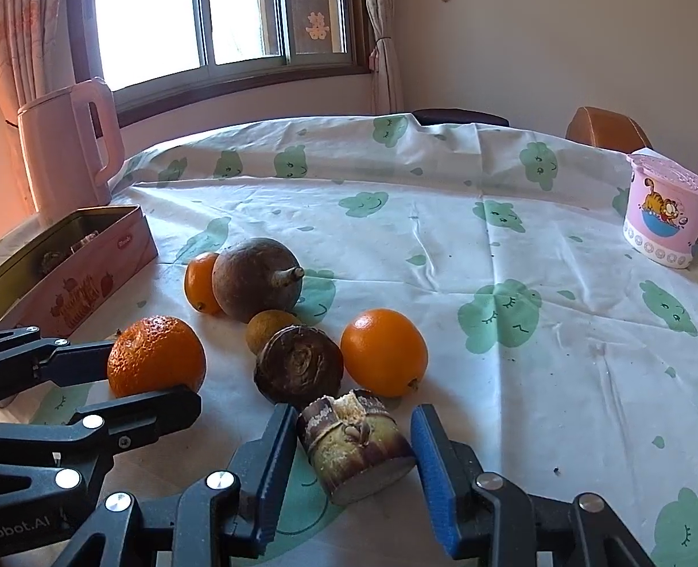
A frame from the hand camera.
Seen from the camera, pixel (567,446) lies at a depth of 12 cm.
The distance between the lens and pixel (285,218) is 31 cm.
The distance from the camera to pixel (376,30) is 185 cm.
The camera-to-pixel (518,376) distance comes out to 15 cm.
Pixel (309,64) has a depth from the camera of 173 cm.
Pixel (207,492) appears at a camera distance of 7 cm.
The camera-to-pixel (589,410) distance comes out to 13 cm.
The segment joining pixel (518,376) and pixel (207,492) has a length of 14 cm.
